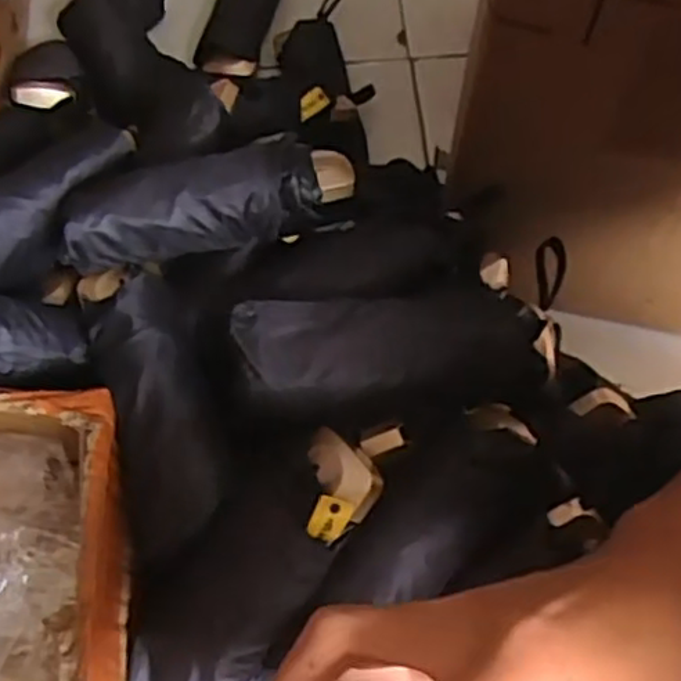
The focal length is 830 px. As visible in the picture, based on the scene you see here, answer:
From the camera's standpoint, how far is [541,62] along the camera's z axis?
489mm

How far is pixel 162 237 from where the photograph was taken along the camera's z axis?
0.47 m

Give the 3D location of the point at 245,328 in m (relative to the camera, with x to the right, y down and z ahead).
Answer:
(-0.048, -0.006, 0.412)

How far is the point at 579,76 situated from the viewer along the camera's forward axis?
0.49 metres

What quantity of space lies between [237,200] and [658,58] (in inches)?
9.34

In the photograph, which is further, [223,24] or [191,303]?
[223,24]

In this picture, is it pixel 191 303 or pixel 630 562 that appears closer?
pixel 630 562

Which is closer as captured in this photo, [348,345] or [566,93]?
[348,345]

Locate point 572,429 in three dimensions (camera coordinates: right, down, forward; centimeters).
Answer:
(11.8, 4.7, 44.2)

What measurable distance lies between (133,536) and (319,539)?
113mm

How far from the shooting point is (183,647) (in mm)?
398

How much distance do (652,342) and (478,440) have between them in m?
0.32

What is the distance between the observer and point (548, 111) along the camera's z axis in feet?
1.68

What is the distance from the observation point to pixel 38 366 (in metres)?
0.46

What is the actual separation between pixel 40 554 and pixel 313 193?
291 millimetres

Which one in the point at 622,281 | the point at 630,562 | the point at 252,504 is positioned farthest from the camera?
the point at 622,281

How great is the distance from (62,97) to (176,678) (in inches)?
18.00

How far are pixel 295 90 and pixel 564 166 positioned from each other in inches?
9.46

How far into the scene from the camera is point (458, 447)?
41.7 cm

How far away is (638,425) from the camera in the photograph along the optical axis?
17.64 inches

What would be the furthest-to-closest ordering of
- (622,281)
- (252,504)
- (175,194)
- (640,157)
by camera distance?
(622,281) → (640,157) → (175,194) → (252,504)

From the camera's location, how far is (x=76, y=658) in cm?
37.2

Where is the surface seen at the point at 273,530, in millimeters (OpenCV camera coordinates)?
(-33, 92, 394)
